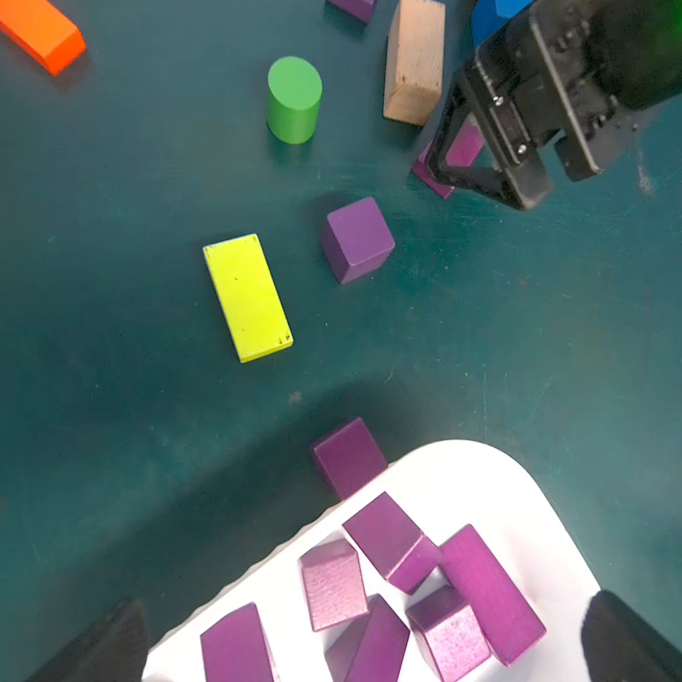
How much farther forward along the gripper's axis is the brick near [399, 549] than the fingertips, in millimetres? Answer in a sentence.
In the gripper's forward direction, the gap from the tips to the brick near [399, 549] measures 91 mm.
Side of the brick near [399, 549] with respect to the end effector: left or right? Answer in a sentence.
To bring the tool in line with the brick near [399, 549], nudge it right.
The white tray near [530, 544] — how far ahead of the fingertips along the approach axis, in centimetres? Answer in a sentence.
The along-axis distance from the fingertips to the white tray near [530, 544] works out to 10.1 cm.
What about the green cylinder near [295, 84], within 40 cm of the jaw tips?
Yes
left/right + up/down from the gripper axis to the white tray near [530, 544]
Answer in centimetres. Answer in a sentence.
In the tool frame, pointing the fingers straight at the white tray near [530, 544] calls for a shift of 8.8 cm to the right and 9.9 cm down.
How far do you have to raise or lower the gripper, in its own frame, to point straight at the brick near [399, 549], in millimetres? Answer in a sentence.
In the gripper's own frame, the vertical correction needed to align with the brick near [399, 549] is 90 mm down.
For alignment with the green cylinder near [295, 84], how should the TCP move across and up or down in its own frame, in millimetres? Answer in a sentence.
Aligning the claw with the green cylinder near [295, 84] in the tool frame takes 37 mm to the left and 103 mm up.
